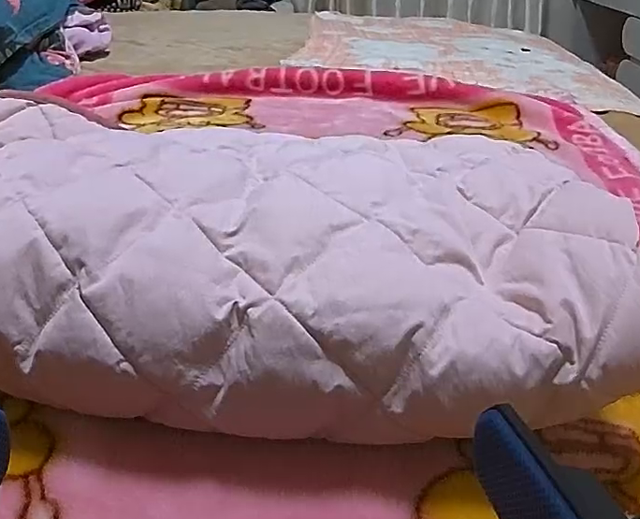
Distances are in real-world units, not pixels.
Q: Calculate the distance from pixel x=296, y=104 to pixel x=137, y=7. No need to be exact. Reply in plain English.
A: The vector from pixel x=296, y=104 to pixel x=137, y=7 has a length of 171 cm.
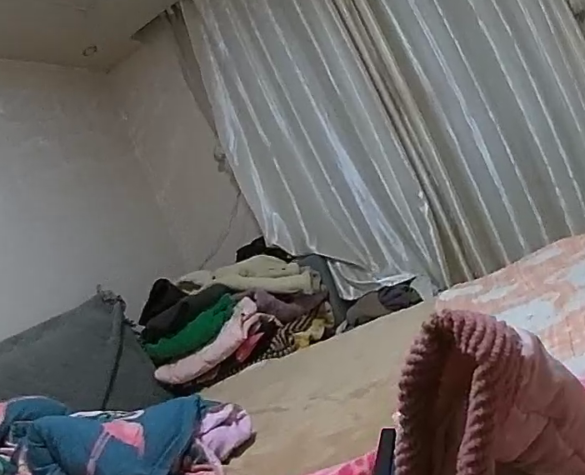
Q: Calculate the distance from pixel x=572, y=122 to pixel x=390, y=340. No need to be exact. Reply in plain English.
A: The vector from pixel x=572, y=122 to pixel x=390, y=340 has a length of 177 cm.
